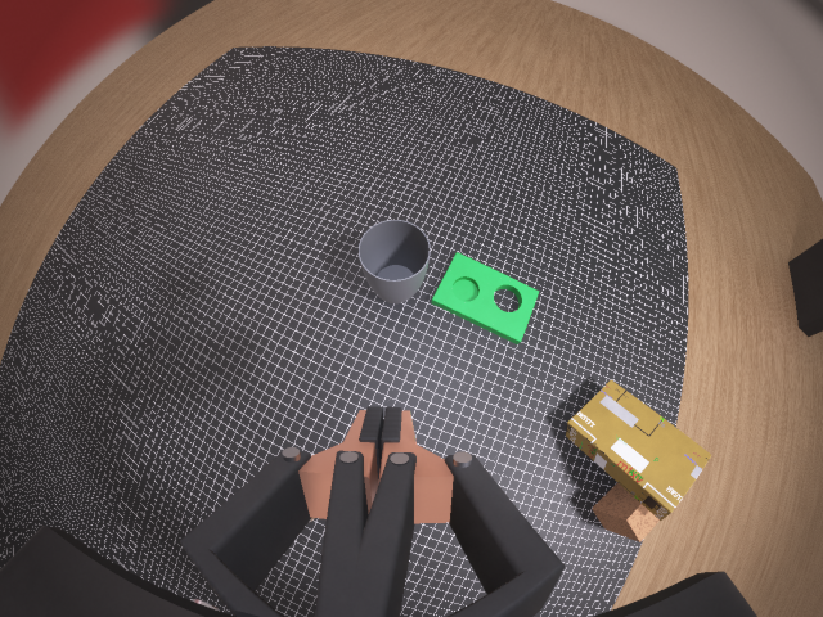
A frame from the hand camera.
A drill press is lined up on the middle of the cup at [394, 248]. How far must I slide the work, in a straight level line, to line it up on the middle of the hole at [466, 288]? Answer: 7.6 cm
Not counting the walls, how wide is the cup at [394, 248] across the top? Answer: 6.2 cm
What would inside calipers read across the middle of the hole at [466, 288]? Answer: 3.0 cm
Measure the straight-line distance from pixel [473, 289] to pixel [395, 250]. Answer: 9.6 cm
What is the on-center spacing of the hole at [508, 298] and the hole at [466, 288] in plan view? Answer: 4.7 cm
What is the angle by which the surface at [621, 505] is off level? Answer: 90 deg
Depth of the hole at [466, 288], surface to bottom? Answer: 0.8 cm
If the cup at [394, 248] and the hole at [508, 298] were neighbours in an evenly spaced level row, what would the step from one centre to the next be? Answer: 12.3 cm
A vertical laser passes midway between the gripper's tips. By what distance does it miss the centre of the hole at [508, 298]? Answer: 18.0 cm
